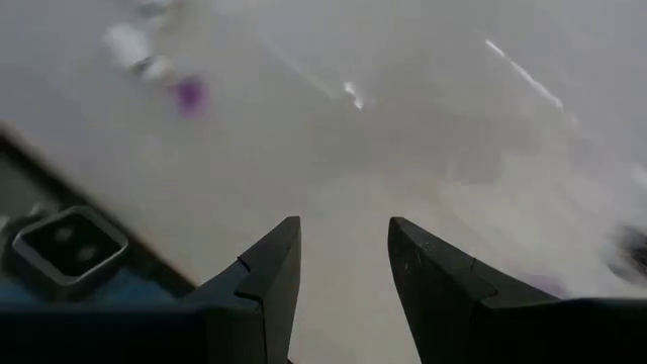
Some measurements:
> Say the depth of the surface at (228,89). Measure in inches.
7.1 inches
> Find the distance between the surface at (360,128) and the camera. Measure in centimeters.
17.0 centimeters
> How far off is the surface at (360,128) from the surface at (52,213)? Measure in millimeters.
195 millimeters
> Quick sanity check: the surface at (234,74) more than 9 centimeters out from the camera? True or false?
True
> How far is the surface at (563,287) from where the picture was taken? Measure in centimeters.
17.0 centimeters
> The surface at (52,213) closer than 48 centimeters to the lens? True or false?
True
